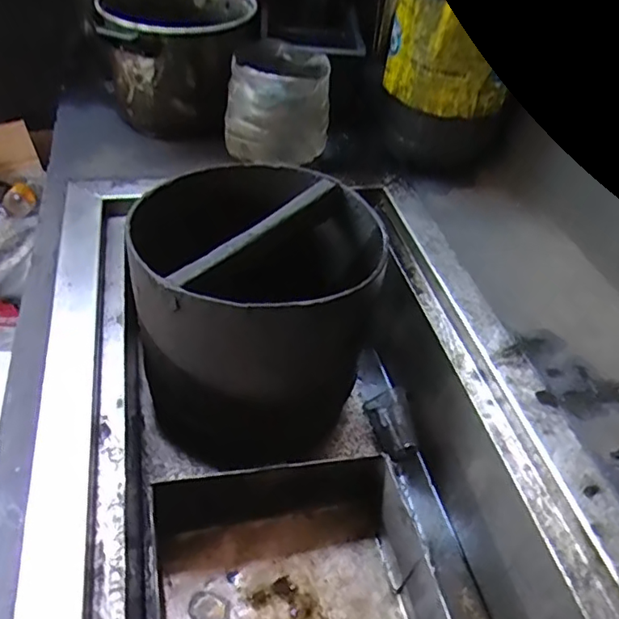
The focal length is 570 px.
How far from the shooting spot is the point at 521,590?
0.583 m

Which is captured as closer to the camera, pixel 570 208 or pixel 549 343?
pixel 549 343

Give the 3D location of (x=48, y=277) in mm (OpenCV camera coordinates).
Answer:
(-313, -38, 692)

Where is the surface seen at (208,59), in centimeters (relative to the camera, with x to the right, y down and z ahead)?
(-15.4, -38.4, 88.3)

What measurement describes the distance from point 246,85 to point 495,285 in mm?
462

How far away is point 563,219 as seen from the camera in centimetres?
86.3

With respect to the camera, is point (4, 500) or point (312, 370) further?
point (312, 370)

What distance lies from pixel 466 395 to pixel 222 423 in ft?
0.999

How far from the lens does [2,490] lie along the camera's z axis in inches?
19.67

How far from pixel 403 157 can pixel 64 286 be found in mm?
555

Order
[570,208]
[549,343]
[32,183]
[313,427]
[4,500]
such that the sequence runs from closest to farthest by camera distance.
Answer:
[4,500] → [549,343] → [313,427] → [570,208] → [32,183]

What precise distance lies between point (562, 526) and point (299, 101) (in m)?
0.648

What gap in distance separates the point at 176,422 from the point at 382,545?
30.9cm

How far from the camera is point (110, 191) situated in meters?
0.852

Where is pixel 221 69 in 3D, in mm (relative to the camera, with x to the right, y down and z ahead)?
(-140, -379, 911)

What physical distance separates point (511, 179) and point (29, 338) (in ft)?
2.442

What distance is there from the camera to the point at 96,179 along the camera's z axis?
0.855 meters

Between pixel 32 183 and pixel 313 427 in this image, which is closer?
pixel 313 427

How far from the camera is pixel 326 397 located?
75.0 centimetres

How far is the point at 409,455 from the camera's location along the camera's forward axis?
79.4cm

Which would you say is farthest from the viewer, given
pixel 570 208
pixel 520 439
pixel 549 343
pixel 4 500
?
pixel 570 208

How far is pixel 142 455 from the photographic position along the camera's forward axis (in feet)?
2.522

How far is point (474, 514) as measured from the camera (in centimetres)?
67.9
